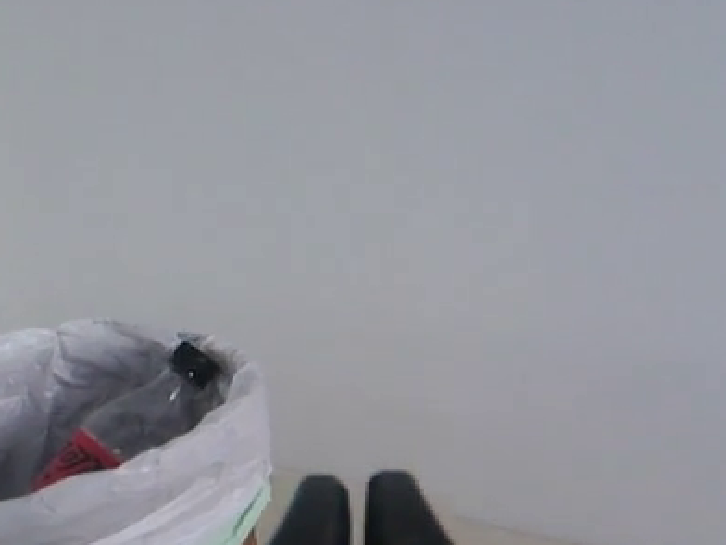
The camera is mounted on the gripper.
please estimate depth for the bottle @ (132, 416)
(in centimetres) 57.7 cm
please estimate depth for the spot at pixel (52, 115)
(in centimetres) 91.0 cm
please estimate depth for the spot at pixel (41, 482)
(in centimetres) 54.3 cm
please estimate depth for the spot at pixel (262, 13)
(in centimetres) 75.9 cm
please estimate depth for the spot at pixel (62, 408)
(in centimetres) 64.0 cm
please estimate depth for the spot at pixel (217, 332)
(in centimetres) 89.3 cm
